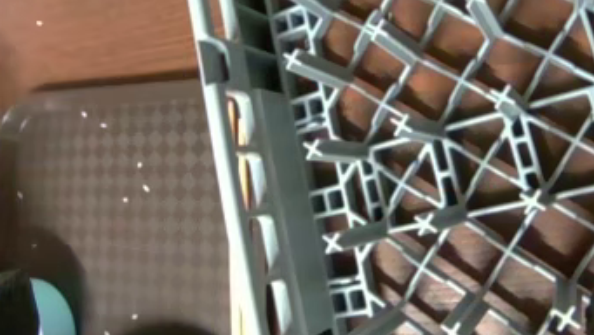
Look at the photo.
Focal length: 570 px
Prompt: Tell me whether the grey rack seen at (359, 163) is left or right of the end effector.
A) left
B) right
Response: B) right

Prompt: After a 10 centimetres push forward along its pointing axis, is the end effector still shy of the grey rack?
A) No
B) Yes
Response: B) Yes

